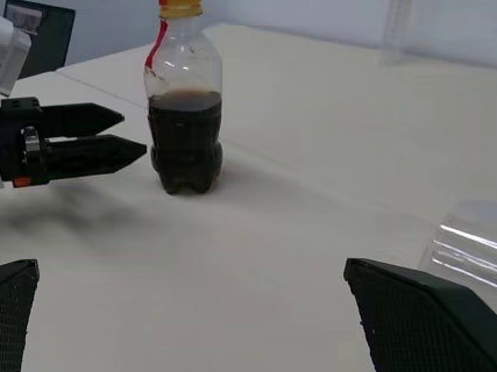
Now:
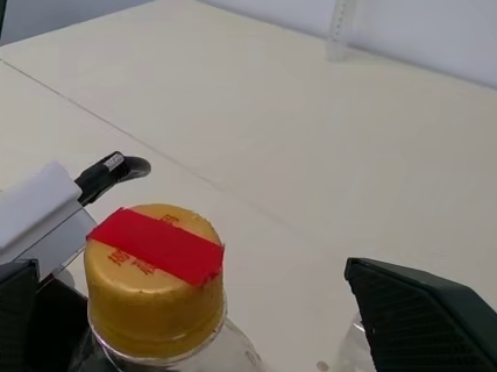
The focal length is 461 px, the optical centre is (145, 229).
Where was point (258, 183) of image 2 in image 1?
[302, 178]
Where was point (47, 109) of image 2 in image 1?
hidden
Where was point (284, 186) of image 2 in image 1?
[332, 181]
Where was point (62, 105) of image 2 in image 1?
hidden
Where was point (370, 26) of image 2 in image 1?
[428, 30]
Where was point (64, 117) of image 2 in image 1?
hidden
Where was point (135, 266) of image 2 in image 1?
moved
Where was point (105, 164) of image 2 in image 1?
moved
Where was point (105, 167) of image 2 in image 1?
moved
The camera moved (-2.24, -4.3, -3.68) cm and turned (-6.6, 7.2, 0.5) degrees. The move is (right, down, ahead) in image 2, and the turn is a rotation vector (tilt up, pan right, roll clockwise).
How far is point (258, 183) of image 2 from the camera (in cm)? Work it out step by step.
In image 1: (302, 178)
Lens distortion: small
With the camera's turn undone = (302, 178) rotated by (6.6, -7.2, -0.5) degrees = (241, 125)
Disparity in y = 125 - 183 = -58 px
Pixels from centre = 125 - 229 = -104 px
Depth = (focal length * move down - pixels from centre * move ahead) / disparity = (461 * (-4.3) - (-104) * (-3.68)) / (-58) = (-1982.3 - 382.72) / (-58) = -2365.02 / (-58) = 40.8 cm
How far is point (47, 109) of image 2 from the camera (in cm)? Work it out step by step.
In image 1: hidden, so can't triangulate
Depth by eye: about 52.7 cm
